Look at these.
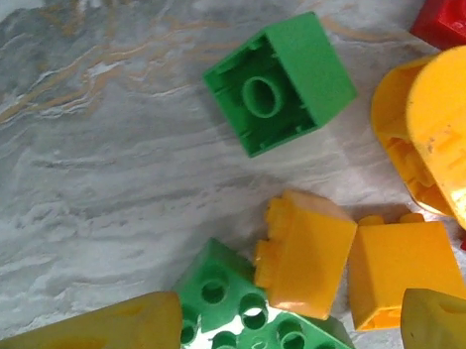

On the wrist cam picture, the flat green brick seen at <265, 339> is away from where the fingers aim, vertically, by 4 cm down.
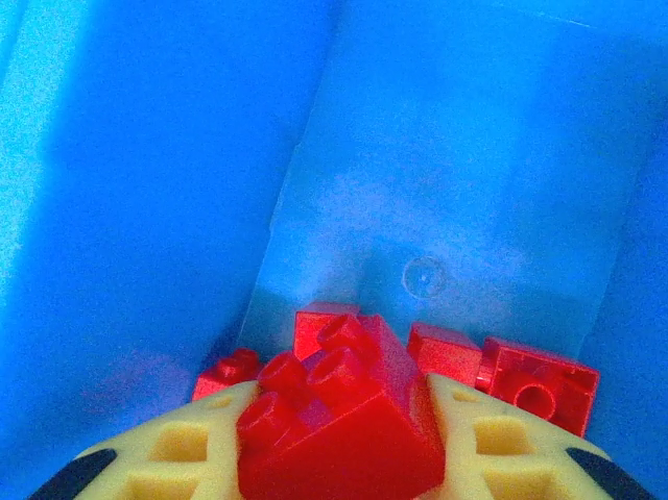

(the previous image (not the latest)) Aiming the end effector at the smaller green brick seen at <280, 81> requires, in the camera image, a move up.
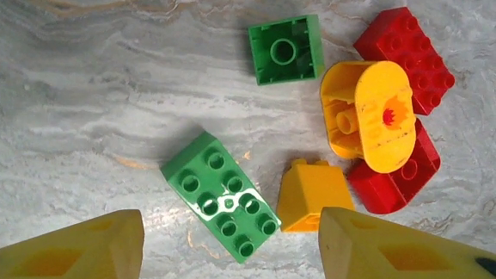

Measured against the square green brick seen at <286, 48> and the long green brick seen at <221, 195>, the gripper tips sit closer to the long green brick.
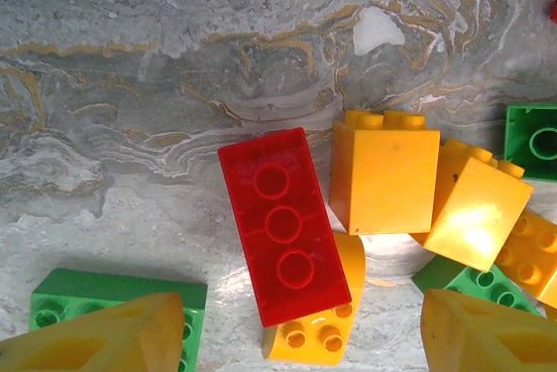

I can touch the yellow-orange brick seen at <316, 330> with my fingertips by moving 1 cm to the right, 6 cm down and 5 cm forward.
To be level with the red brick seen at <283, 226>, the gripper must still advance 5 cm.
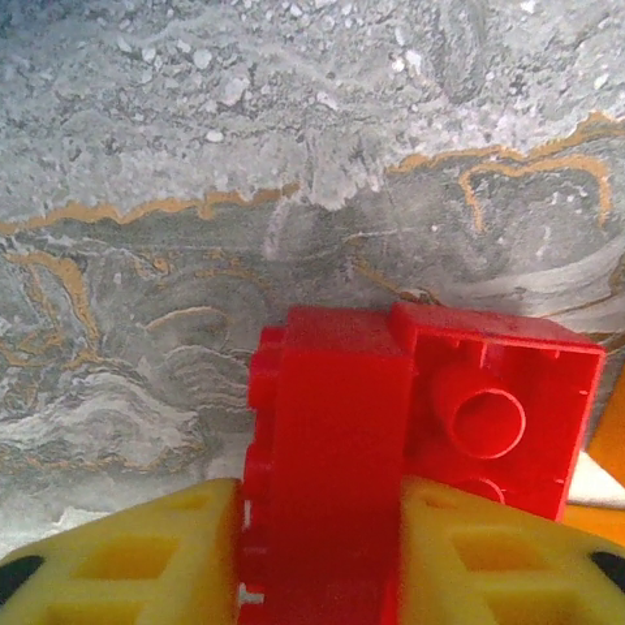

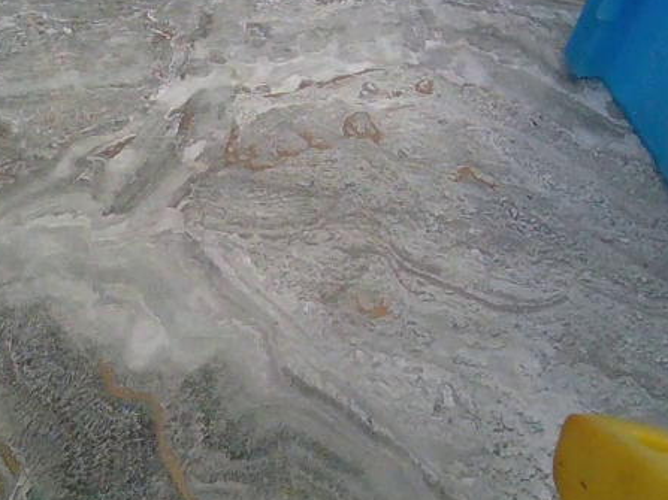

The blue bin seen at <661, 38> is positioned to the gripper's right.
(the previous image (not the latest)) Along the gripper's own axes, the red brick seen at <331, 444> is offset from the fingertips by 0 cm to the right, 2 cm up and 1 cm back.
